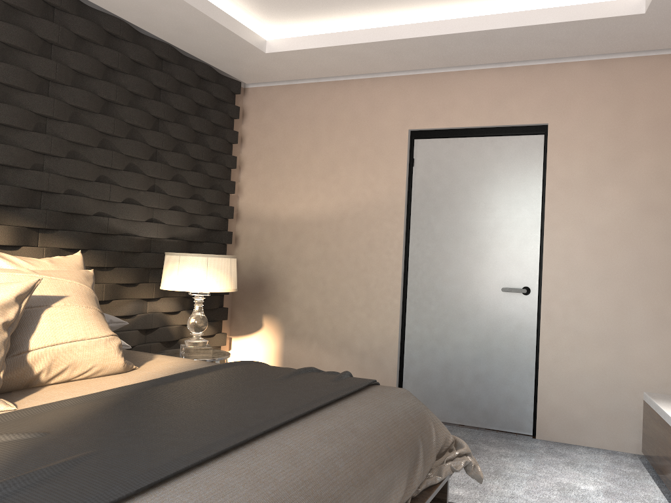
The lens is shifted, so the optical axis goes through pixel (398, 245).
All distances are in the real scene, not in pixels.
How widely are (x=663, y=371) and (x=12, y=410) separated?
3.33 m

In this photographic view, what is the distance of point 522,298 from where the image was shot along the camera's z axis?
3.92 m

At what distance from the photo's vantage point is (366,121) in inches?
171

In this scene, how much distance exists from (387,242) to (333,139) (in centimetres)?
93

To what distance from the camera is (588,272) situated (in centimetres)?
372

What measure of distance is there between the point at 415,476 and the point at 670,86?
2.90 meters

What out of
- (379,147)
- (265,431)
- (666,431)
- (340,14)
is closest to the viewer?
(265,431)

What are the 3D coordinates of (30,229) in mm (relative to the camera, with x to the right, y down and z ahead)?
(-1922, -85, 3007)

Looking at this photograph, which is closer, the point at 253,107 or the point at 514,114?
the point at 514,114

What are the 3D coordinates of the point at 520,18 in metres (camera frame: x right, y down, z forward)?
(0.70, -1.31, 3.32)

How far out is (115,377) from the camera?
2.17 meters

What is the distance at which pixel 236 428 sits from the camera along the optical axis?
160cm

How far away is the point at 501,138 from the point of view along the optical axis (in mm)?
4024

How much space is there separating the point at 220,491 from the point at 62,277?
135 centimetres

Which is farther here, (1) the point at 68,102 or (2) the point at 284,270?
(2) the point at 284,270

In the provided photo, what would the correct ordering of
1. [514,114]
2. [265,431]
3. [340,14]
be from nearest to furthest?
[265,431]
[340,14]
[514,114]

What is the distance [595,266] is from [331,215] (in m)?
1.96

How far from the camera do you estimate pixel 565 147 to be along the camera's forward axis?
3811mm

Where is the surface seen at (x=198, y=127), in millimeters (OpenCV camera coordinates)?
(-1444, -853, 4151)

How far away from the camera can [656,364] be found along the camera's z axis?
3.55 m

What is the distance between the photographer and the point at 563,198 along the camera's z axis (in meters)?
3.80

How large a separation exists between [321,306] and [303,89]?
67.8 inches

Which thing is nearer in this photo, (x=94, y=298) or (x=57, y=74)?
(x=94, y=298)
